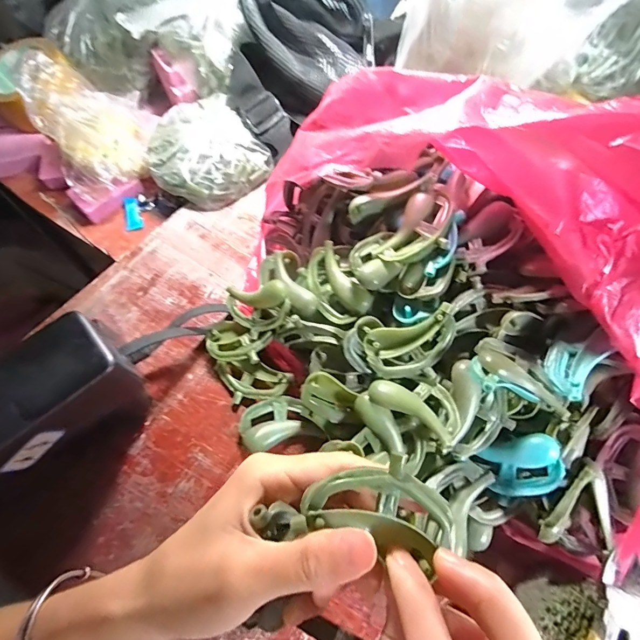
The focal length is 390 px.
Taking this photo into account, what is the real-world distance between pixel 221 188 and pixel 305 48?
0.169 metres

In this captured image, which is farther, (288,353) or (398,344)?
(288,353)

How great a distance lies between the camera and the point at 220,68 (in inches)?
16.02

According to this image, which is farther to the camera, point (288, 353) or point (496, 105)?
point (288, 353)

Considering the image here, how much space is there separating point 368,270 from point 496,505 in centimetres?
18.5

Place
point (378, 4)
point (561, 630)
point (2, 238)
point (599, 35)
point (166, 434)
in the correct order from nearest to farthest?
point (561, 630) → point (166, 434) → point (599, 35) → point (378, 4) → point (2, 238)

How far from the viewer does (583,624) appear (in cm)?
22.7

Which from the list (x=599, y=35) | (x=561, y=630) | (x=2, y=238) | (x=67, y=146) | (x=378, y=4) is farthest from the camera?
(x=2, y=238)

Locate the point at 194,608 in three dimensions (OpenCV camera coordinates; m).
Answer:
(-0.047, 0.108, 0.146)

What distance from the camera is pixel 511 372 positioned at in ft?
0.843

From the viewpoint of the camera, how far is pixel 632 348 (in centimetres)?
22.9

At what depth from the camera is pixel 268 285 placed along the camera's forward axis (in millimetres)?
306

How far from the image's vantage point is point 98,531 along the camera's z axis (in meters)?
0.282

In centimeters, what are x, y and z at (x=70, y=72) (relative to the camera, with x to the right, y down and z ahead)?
(-24.7, -24.5, 38.6)

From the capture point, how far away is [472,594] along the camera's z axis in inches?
5.61

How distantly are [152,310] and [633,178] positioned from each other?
1.180ft

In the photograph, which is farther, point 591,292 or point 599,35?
point 599,35

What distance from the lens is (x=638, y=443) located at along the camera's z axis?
0.277 meters

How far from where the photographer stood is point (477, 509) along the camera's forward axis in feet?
0.859

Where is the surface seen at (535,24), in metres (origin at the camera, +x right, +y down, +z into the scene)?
(0.180, -0.247, 0.325)

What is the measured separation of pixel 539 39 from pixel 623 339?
0.879ft

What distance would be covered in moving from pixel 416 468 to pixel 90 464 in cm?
26.6

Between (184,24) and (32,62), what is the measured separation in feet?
0.512
